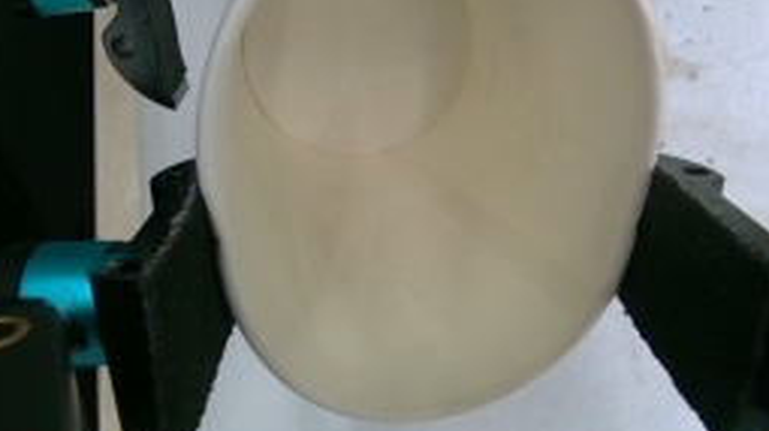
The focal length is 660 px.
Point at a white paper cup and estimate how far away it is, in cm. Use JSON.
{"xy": [432, 91], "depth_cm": 14.4}
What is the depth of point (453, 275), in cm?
12.0
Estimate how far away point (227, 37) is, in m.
0.077
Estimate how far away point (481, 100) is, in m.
0.135
